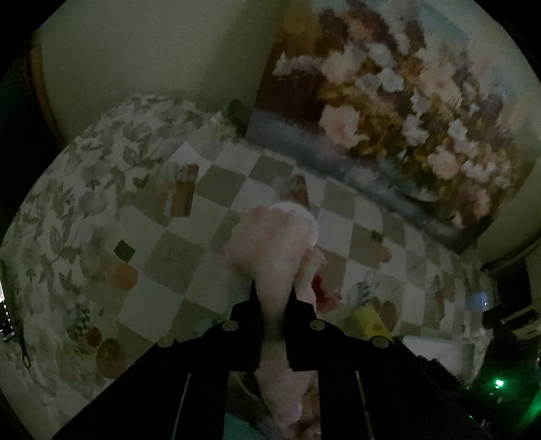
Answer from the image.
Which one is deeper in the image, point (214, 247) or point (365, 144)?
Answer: point (365, 144)
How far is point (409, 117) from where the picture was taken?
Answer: ~24.3 centimetres
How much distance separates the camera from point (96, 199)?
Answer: ~24.3 centimetres
